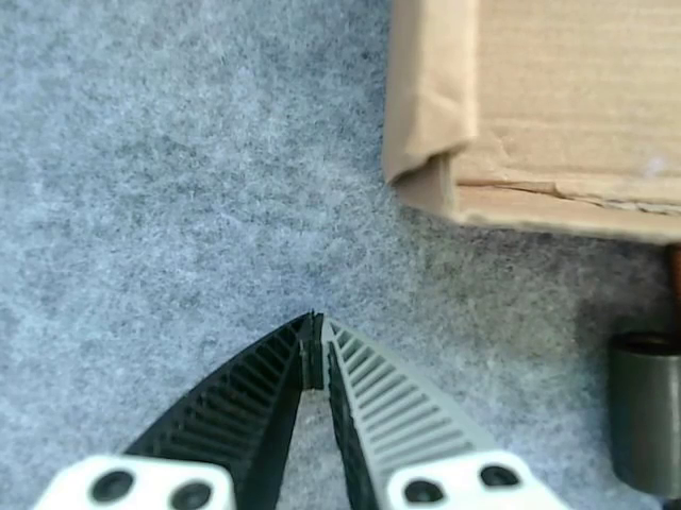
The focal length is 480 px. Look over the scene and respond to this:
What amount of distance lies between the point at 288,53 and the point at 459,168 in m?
0.05

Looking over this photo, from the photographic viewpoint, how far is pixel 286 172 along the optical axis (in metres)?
0.12

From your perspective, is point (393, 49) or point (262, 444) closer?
point (262, 444)

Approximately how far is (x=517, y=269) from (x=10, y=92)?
0.428 ft

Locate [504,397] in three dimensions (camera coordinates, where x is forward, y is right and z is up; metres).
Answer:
(0.121, 0.041, -0.036)

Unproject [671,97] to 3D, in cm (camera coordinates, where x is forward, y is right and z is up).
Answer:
(10.6, 7.3, 3.5)

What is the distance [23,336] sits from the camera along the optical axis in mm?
122

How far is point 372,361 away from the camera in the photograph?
3.95 inches

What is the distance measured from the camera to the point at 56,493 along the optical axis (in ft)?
0.22

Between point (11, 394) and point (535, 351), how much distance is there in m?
0.13

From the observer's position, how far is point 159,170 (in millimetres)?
117

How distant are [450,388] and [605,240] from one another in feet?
0.17

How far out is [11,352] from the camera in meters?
0.12

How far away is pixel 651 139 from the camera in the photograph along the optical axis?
10.8 cm

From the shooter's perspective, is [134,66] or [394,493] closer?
[394,493]

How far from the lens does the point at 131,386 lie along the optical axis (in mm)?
122

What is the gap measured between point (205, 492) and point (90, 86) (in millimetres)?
96

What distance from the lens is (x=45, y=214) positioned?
11.9cm

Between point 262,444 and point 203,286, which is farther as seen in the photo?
point 203,286

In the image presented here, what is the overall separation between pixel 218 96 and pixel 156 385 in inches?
2.89

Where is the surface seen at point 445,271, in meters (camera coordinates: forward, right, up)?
(0.118, 0.026, -0.004)
